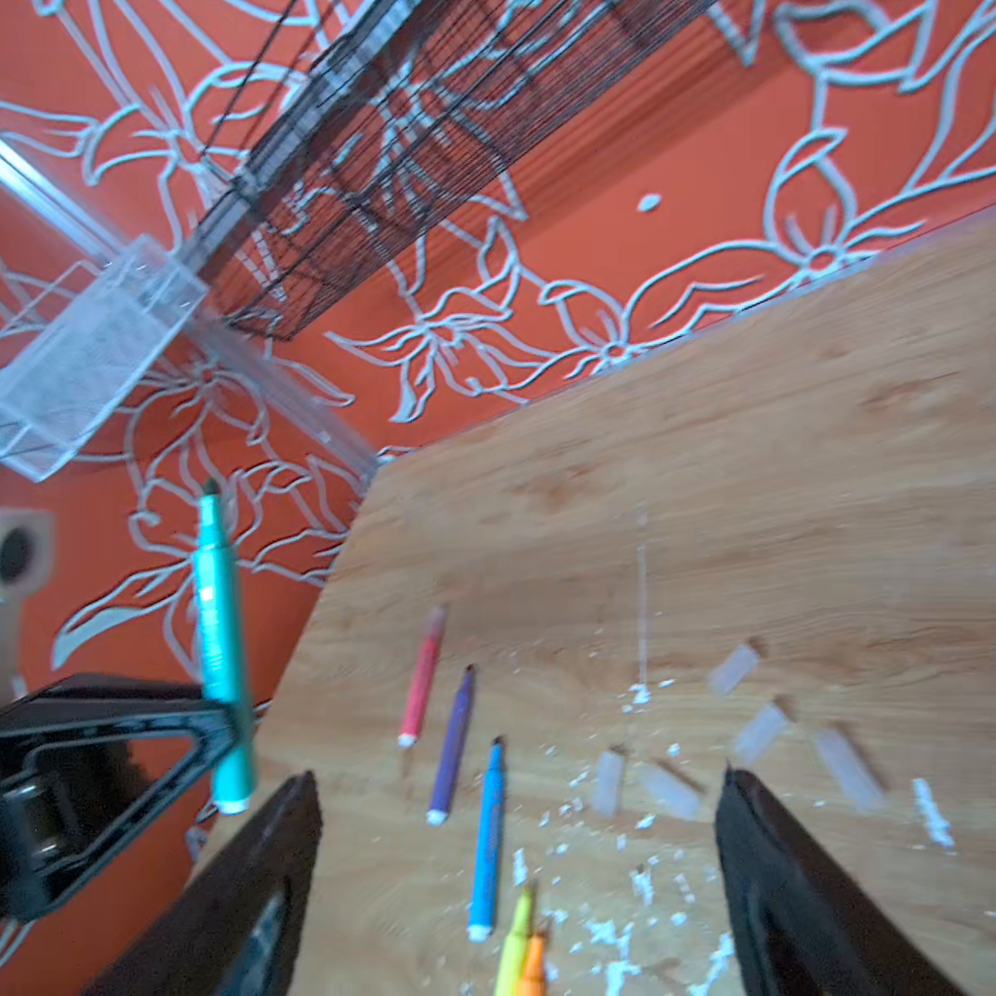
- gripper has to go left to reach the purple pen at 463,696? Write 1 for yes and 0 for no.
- 1
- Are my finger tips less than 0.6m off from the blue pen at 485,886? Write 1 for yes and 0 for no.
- 1
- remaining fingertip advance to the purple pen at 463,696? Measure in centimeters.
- 31.0cm
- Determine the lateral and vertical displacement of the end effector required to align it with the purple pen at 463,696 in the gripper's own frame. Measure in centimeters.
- left by 4.7cm, down by 30.4cm
